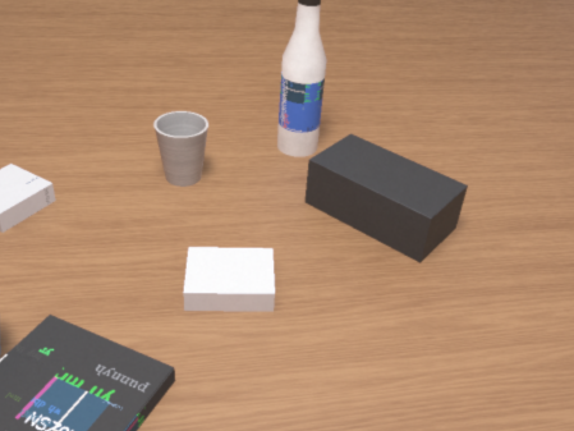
Point [9, 370] is how far from the box seen at [385, 196]? (in millimeters) No need to be exact.
approx. 428 mm
How far from the camera would you say the box seen at [385, 196] is? (in millimeters) No need to be exact.
approx. 746 mm
What's the camera's distance to point [340, 110]? (in millimeters) No need to be exact.
approx. 1052 mm
